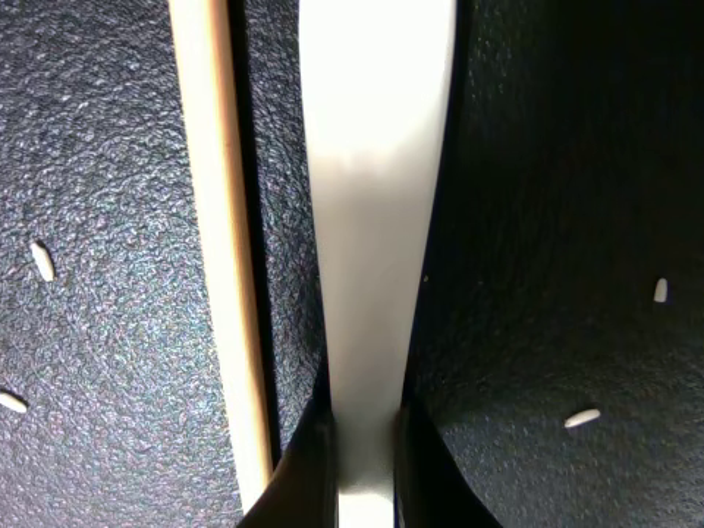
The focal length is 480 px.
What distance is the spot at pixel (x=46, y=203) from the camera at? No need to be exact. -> Depth: 84 mm.
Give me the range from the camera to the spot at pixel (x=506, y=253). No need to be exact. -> 84 mm, roughly.
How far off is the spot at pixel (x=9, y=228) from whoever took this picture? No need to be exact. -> Roughly 86 mm from the viewpoint.
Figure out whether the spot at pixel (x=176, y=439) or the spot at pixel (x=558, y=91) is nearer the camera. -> It's the spot at pixel (x=558, y=91).
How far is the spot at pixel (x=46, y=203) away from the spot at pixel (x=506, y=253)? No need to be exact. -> Looks like 81 mm.
